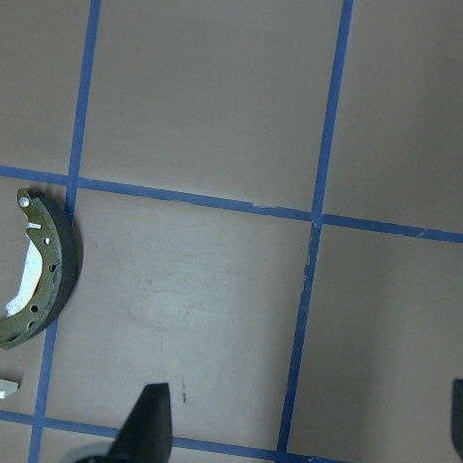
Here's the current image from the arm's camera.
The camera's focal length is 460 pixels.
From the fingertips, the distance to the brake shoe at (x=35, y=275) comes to 14.4 in.
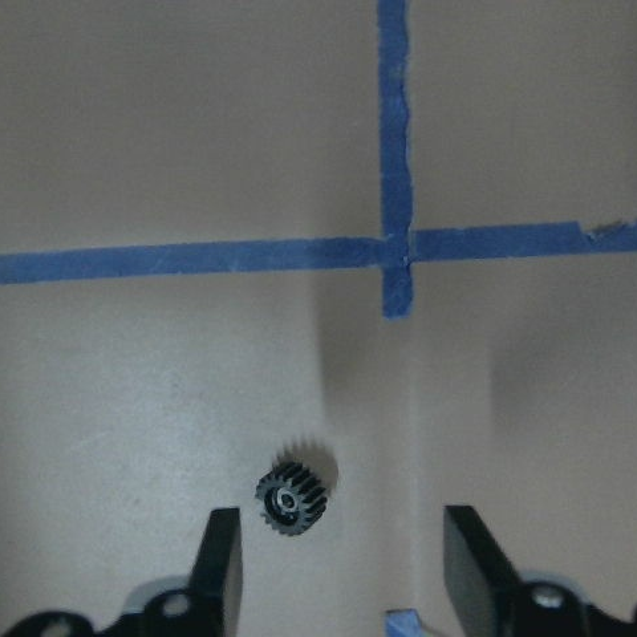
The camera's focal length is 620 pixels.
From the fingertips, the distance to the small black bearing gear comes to 1.7 in.
